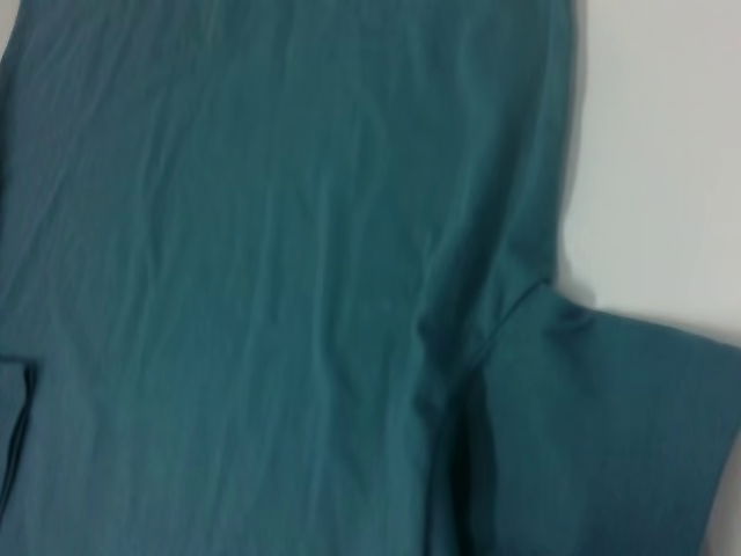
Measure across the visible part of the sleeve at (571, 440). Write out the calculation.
Physical size ≈ 8.5 cm
Edge pixels: (460, 406), (717, 485)
Size in the image = √((717 - 460)² + (485 - 406)²) = 269 px
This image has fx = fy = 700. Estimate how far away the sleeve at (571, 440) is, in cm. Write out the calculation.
Distance from the camera = focal length × physical size / size in the image = 700 × 8.5 / 269 = 22.1 cm
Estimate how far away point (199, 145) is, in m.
0.415
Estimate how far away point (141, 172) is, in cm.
44.3
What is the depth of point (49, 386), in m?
0.421
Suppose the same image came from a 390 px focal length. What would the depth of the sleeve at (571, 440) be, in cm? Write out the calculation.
Distance from the camera = focal length × physical size / size in the image = 390 × 8.5 / 269 = 12.3 cm
